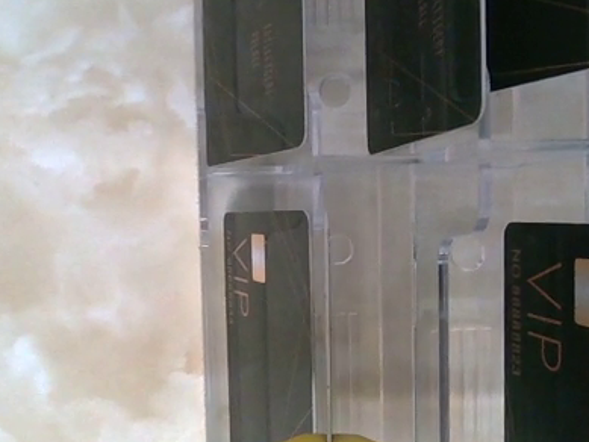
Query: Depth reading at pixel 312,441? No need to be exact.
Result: 0.09 metres.
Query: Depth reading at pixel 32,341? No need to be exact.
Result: 0.16 metres.
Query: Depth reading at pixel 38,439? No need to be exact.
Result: 0.16 metres.
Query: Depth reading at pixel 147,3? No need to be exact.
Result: 0.16 metres.
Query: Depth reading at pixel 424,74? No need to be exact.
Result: 0.11 metres.
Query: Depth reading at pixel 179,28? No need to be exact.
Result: 0.16 metres.
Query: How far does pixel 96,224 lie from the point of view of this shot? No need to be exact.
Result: 0.16 metres.
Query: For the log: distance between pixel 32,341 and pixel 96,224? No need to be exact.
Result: 0.04 metres.
